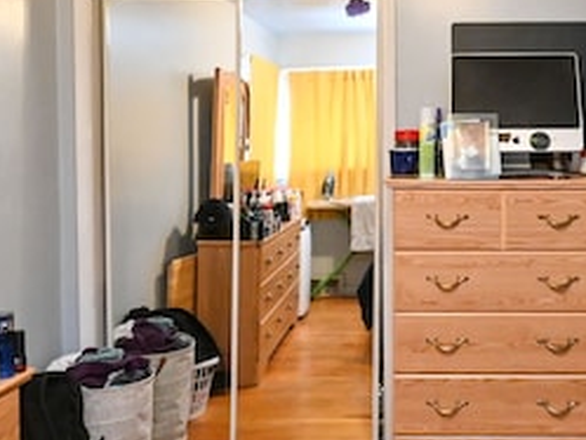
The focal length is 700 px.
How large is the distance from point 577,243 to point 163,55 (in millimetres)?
1925

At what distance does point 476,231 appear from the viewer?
231 centimetres

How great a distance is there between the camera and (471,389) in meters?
2.36

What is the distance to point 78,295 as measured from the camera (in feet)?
10.4

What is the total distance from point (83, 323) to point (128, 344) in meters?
0.24

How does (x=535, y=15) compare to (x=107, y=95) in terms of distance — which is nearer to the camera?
(x=535, y=15)

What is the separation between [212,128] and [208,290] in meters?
0.71

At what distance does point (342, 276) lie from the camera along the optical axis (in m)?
3.13

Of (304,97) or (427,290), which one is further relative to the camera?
(304,97)

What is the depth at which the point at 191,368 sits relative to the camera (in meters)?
3.15

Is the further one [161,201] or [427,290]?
[161,201]

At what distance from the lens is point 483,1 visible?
271 cm

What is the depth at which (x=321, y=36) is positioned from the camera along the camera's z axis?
298 centimetres

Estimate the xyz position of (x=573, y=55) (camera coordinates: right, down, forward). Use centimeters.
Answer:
(111, -66, 261)

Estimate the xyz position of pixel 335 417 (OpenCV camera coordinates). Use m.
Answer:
(0.20, 0.85, 3.11)

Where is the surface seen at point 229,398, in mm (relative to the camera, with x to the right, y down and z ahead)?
(-247, 765, 3205)

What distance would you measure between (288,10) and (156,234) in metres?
1.13

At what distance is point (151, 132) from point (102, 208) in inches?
15.0

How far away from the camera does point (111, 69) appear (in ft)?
10.3

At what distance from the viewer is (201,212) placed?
3153mm

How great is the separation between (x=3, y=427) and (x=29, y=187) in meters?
1.31
